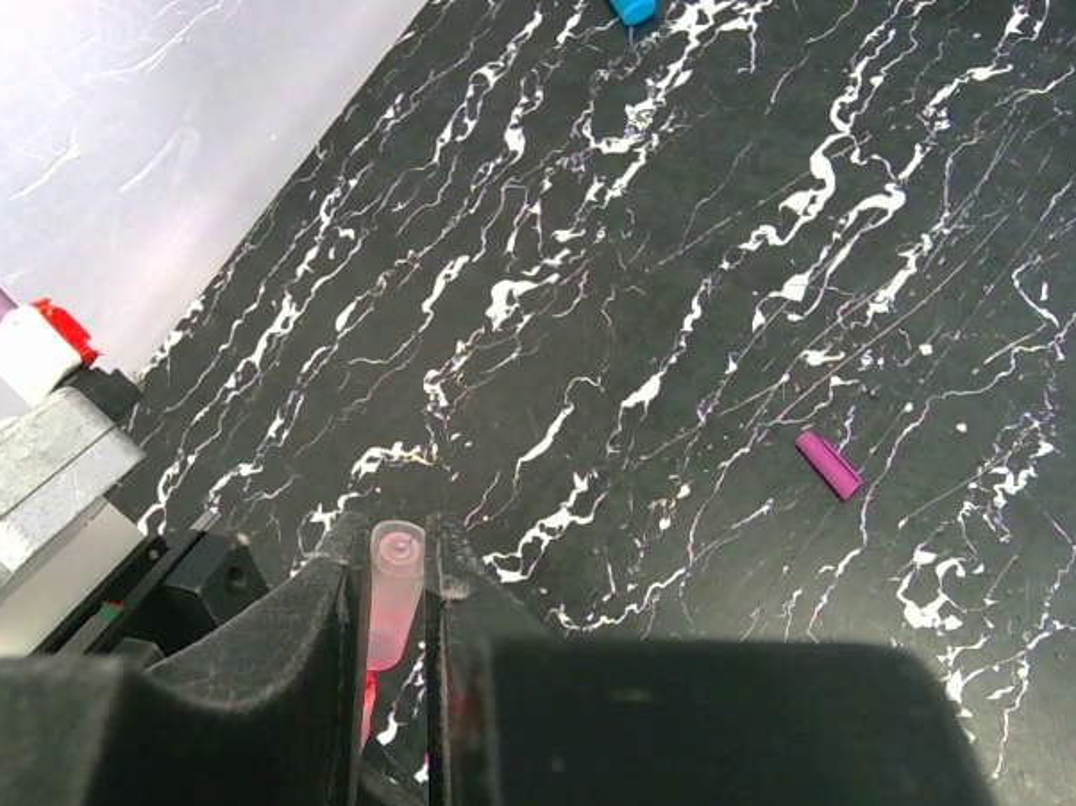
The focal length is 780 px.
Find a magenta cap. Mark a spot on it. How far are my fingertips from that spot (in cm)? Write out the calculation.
Where the fingertips would meet: at (398, 529), depth ≈ 14.9 cm
Magenta cap: at (835, 472), depth ≈ 41.7 cm
Forward = object depth - fingertip depth = 41.7 - 14.9 = 26.8 cm
Right of the fingertips ≈ 22.2 cm
Down from the fingertips ≈ 0.2 cm
Total distance = √(forward² + right² + down²) = √(26.8² + 22.2² + 0.2²) = 34.8 cm
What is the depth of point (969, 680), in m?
0.371
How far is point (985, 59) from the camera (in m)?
0.473
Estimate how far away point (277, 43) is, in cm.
65.3
